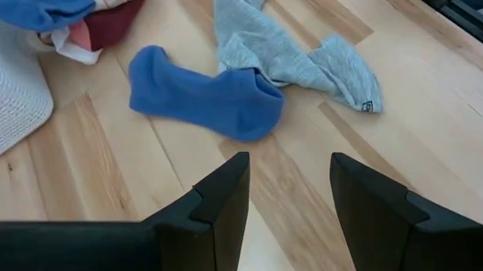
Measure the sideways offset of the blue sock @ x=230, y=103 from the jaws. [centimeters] left 4.0
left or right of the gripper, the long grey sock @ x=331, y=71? right
